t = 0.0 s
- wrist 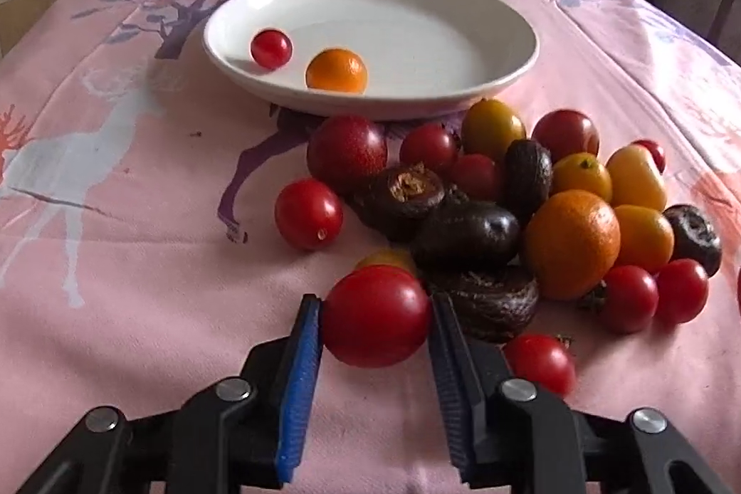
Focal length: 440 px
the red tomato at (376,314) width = 2.9 cm
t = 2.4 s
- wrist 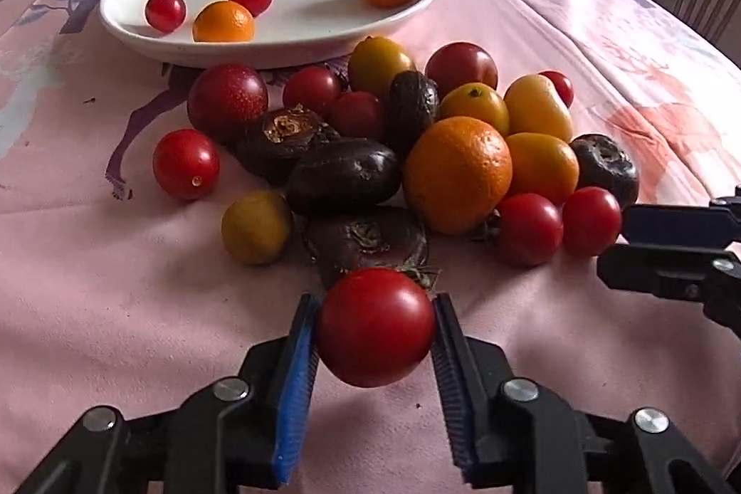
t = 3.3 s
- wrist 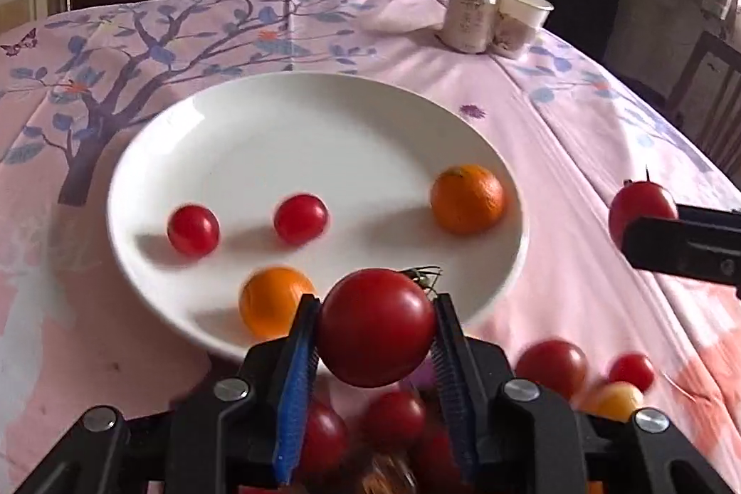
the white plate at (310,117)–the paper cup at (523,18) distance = 33.5 cm
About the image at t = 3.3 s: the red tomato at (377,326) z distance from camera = 10.1 cm
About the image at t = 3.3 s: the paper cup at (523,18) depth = 50.6 cm
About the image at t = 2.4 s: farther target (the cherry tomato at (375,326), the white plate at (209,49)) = the white plate
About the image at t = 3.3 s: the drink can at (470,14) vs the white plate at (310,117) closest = the white plate
